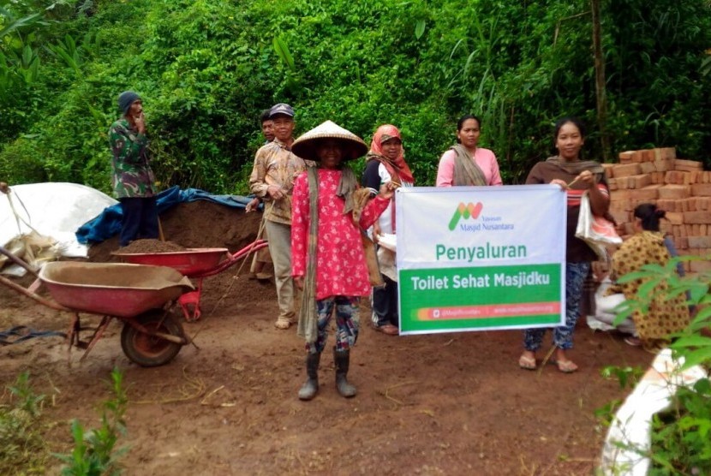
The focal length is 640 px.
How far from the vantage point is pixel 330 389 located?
4.42 metres

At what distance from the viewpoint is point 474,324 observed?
15.0 ft

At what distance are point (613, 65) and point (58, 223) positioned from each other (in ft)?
21.5

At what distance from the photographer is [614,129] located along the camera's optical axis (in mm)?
6625

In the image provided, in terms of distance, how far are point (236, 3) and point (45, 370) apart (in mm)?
8871

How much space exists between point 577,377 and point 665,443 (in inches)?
76.7

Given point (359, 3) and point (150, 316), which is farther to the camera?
point (359, 3)

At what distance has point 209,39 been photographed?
10945mm

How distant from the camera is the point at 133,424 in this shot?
3.96 metres

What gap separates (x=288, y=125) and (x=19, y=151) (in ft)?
20.3

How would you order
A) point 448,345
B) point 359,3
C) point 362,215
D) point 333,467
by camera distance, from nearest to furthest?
point 333,467, point 362,215, point 448,345, point 359,3

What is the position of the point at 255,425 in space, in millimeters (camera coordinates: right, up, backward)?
(-607, -1138, -3912)

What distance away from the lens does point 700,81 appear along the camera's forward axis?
22.7ft

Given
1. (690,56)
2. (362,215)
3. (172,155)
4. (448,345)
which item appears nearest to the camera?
(362,215)

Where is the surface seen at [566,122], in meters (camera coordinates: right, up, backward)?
(1.48, 0.81, -4.51)

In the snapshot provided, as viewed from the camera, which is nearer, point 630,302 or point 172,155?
point 630,302

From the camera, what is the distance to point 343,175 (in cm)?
420

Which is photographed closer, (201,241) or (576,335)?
(576,335)

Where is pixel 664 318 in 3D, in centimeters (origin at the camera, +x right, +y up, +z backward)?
(238, -62, -496)

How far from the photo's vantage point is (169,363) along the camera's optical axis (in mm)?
4918

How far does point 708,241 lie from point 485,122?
2724 millimetres

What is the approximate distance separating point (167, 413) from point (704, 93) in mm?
6276

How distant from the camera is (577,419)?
3.89 metres
